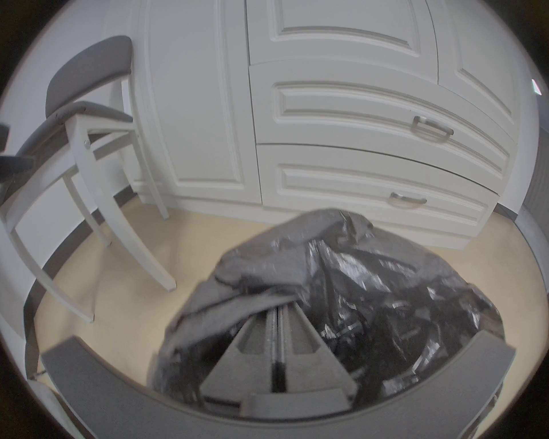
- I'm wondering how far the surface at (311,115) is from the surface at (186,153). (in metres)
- roughly 0.380 metres
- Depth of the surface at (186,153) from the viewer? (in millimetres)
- The depth is 402 millimetres.
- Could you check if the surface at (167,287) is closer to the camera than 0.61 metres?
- Yes
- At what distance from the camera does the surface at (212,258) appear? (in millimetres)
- 400 millimetres.
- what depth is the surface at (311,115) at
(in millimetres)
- It's 262 millimetres away.
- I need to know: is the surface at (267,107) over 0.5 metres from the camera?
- No
